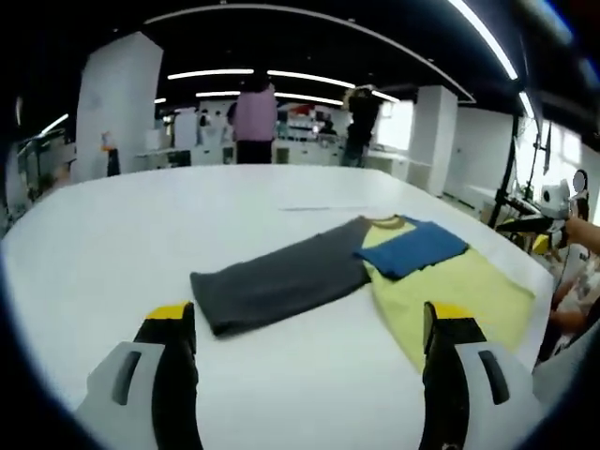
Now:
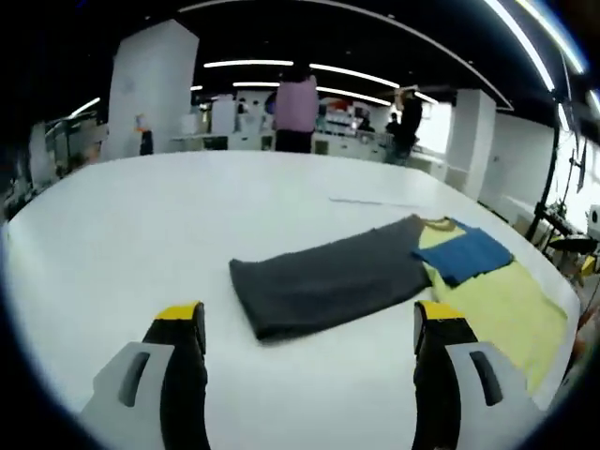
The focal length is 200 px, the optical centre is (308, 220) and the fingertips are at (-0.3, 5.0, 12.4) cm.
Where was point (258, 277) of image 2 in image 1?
[214, 285]
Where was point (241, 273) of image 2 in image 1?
[200, 283]
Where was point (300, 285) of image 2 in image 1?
[251, 289]
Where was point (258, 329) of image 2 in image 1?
[214, 327]
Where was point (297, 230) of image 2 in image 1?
[250, 241]
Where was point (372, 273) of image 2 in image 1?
[313, 274]
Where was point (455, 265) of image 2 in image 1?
[398, 261]
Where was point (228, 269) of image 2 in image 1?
[189, 280]
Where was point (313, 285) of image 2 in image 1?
[263, 288]
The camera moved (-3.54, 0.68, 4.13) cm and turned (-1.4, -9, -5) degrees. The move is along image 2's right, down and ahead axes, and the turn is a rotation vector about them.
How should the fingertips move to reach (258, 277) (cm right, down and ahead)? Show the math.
Same point in image 1: (214, 285)
Lens distortion: too large to triangulate
Depth by eye ≈ 20.2 cm
Right of the camera ≈ -5.3 cm
Down from the camera ≈ 6.1 cm
Offset = (right, down, depth) - fingertips = (-5.3, 6.1, 20.2) - (-0.3, 5.0, 12.4) = (-5.0, 1.1, 7.8) cm
Between the fingers? no
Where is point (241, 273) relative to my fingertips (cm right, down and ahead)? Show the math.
Same point in image 1: (200, 283)
Lens distortion: too large to triangulate
Depth by eye ≈ 20.2 cm
Right of the camera ≈ -7.2 cm
Down from the camera ≈ 5.7 cm
Offset = (right, down, depth) - fingertips = (-7.2, 5.7, 20.2) - (-0.3, 5.0, 12.4) = (-6.9, 0.7, 7.8) cm
Between the fingers? no
